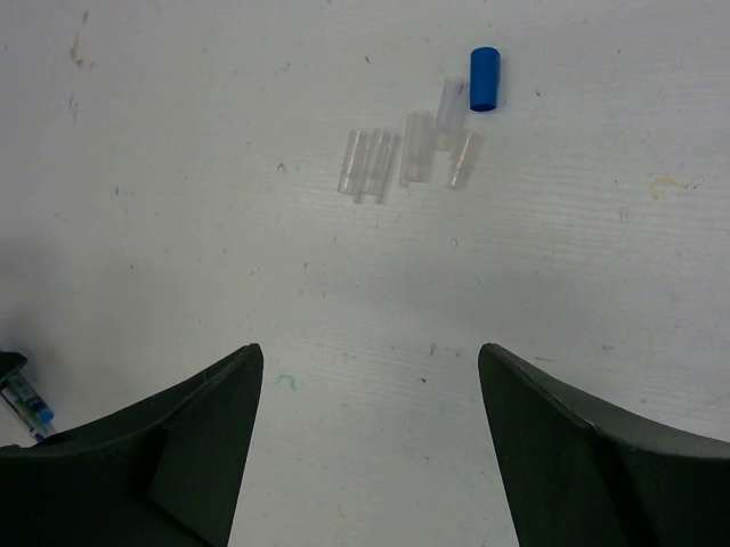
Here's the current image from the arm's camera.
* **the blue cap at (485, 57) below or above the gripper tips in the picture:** above
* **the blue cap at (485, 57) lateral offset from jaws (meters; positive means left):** -0.06
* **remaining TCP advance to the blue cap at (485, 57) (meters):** 0.17
